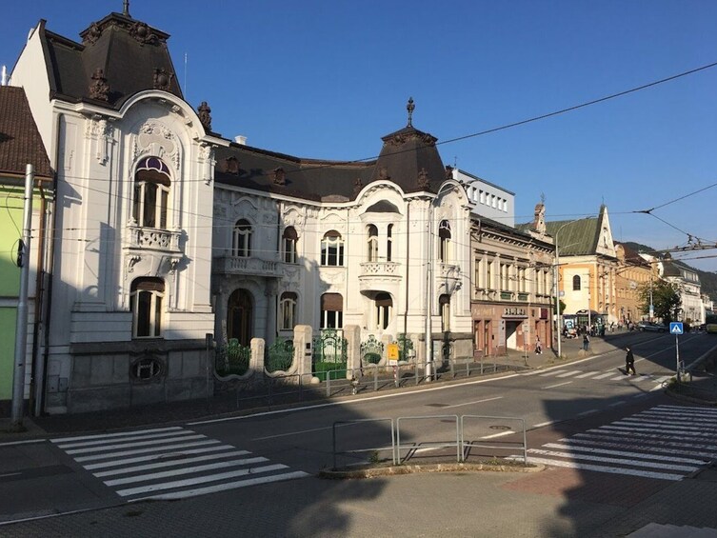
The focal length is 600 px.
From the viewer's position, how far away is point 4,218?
19285 millimetres

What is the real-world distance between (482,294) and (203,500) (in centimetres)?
3287

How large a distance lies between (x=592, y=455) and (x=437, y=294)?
21569 millimetres

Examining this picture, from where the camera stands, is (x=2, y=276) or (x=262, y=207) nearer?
(x=2, y=276)

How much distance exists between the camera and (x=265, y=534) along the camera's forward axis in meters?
8.04

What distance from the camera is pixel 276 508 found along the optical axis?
30.5ft

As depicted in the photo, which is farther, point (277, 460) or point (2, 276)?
point (2, 276)

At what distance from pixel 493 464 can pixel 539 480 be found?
3.22 feet

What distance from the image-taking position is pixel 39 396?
63.4 feet

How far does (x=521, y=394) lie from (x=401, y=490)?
15212mm

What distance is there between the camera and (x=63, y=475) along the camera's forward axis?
1181cm

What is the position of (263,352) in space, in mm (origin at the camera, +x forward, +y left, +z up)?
(24766, 3929, -3457)

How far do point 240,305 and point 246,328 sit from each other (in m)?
1.27

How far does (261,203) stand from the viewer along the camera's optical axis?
3182 cm

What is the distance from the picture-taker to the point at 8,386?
62.4 ft

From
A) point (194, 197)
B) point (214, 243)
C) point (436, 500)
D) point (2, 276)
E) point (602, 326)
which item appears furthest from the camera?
point (602, 326)

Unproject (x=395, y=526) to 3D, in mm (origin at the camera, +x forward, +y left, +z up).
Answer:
(8348, -515, -3569)

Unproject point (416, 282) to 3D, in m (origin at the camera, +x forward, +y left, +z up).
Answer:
(33.46, -3.23, -0.74)

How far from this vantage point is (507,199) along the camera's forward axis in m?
70.9

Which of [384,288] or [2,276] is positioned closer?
[2,276]

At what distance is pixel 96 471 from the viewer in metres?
12.0

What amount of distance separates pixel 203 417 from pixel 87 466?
6.44m

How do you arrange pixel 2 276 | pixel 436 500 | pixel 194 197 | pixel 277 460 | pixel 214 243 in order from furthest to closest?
pixel 214 243
pixel 194 197
pixel 2 276
pixel 277 460
pixel 436 500
